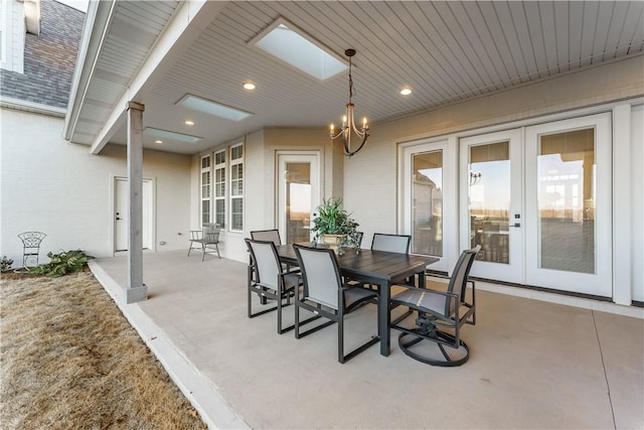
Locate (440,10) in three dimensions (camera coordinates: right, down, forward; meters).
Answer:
(0.99, -1.71, 2.25)

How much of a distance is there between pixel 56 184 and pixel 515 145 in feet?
28.1

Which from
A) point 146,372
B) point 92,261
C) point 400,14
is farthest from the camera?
point 92,261

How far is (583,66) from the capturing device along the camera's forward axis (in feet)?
10.2

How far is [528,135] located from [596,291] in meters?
2.08

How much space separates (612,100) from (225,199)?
656 centimetres

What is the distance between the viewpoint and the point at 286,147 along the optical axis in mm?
5289

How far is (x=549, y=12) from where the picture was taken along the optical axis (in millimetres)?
2270

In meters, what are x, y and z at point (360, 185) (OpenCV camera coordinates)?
(0.76, -0.57, 5.25)

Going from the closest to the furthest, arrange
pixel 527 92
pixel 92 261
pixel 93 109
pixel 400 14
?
pixel 400 14 < pixel 527 92 < pixel 93 109 < pixel 92 261

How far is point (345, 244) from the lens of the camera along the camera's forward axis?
2982mm

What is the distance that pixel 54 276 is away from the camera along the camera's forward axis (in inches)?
182

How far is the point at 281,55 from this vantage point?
296 centimetres

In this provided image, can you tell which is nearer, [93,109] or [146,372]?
[146,372]

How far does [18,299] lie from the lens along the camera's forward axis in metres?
3.44

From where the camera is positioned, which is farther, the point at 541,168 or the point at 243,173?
the point at 243,173

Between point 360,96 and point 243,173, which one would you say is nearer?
point 360,96

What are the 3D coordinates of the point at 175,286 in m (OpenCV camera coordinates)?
(-2.15, 1.05, 3.95)

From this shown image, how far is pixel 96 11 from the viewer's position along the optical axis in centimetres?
227

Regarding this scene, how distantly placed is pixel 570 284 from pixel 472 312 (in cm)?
224

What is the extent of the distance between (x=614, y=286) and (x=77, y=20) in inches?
445

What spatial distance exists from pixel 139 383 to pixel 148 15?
2837 millimetres

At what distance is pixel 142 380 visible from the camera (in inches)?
71.2
